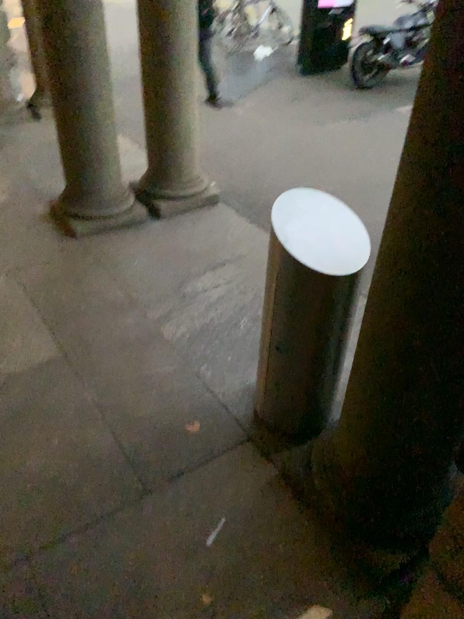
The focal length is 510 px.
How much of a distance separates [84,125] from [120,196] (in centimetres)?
58

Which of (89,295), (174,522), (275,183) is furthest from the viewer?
(275,183)

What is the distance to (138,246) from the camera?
3.69m

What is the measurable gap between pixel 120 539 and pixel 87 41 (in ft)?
9.52

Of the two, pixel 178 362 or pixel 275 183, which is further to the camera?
pixel 275 183

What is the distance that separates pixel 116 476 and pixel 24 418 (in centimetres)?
57

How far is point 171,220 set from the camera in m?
4.06

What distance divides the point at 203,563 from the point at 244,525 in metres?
0.22

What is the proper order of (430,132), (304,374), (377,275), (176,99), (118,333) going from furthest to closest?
(176,99) > (118,333) > (304,374) > (377,275) > (430,132)

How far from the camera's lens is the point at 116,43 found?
3.34 metres

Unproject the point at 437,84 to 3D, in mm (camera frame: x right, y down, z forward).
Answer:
(441, -466, 1092)

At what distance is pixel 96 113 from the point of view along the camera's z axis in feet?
11.5

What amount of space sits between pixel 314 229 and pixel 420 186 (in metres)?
0.68

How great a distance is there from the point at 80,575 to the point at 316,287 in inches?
51.8

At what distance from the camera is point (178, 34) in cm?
353

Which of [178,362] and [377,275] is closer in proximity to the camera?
[377,275]

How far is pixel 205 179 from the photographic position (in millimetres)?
4520

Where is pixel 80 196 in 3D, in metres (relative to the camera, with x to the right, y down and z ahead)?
(-1.12, -0.79, 3.79)

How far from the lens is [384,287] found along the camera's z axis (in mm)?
1486

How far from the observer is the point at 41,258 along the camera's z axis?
3.50 m

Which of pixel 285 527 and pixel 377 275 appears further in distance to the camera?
pixel 285 527

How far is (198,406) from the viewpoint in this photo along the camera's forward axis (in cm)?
246

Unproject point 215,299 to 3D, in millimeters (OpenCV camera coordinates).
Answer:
(-99, -19, 3188)
